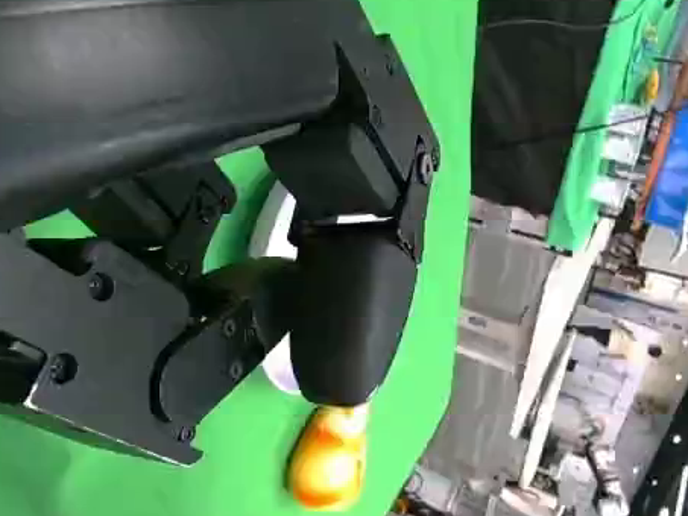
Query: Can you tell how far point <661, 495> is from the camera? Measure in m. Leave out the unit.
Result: 4.74
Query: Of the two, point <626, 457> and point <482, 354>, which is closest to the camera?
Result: point <482, 354>
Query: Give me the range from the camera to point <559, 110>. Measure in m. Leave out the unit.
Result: 1.02
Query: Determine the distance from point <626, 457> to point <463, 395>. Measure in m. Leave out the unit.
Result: 3.93
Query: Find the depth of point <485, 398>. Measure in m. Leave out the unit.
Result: 1.80
